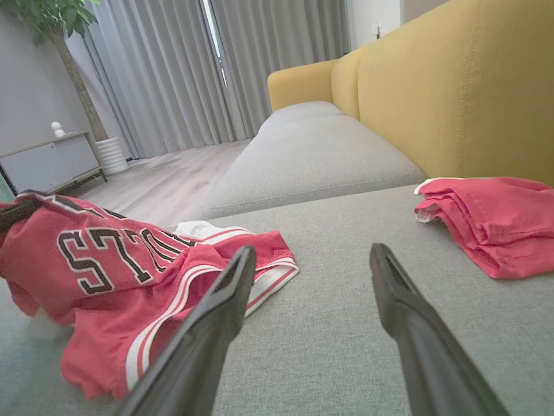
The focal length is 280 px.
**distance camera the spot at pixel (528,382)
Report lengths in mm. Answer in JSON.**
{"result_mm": 151}

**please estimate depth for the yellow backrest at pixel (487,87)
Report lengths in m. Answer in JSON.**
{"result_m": 0.497}

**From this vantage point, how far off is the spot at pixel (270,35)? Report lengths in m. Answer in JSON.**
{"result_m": 3.324}

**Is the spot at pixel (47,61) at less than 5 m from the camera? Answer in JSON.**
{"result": true}

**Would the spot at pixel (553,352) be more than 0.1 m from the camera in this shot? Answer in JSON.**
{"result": true}

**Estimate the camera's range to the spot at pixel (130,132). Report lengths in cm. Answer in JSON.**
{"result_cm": 383.9}

